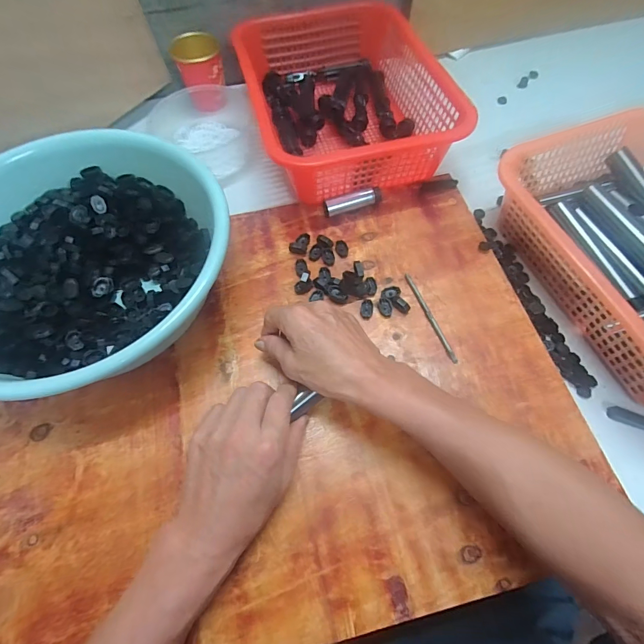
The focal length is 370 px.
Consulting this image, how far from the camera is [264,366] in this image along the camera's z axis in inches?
15.36

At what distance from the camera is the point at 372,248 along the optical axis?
459 mm

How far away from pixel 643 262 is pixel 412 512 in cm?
38.0

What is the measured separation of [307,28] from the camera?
579 mm

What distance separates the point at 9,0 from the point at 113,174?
21.5cm

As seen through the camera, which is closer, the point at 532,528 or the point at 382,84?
the point at 532,528

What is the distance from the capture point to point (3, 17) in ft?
1.387

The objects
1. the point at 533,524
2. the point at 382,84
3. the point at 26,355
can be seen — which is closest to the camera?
the point at 533,524

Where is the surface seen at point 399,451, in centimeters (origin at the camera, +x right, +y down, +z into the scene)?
(7.4, 12.5, 35.5)

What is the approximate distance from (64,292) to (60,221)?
0.258 feet

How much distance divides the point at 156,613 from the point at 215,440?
0.389 ft

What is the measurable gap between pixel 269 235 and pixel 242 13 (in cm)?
35.2

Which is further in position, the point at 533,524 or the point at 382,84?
the point at 382,84

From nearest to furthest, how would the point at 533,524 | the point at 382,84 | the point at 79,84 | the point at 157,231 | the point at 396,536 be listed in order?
1. the point at 533,524
2. the point at 396,536
3. the point at 157,231
4. the point at 79,84
5. the point at 382,84

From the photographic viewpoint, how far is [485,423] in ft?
0.924

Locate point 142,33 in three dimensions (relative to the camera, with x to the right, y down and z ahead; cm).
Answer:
(-25.7, -41.3, 52.9)

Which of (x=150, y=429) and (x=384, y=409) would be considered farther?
(x=150, y=429)

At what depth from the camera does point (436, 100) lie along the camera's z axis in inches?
19.12

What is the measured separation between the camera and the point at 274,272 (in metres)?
0.446

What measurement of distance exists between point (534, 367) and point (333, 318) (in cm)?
22.3

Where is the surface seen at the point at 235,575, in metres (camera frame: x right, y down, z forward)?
(-0.074, 0.215, 0.313)

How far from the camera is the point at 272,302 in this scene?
428mm

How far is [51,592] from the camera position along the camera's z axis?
308 millimetres
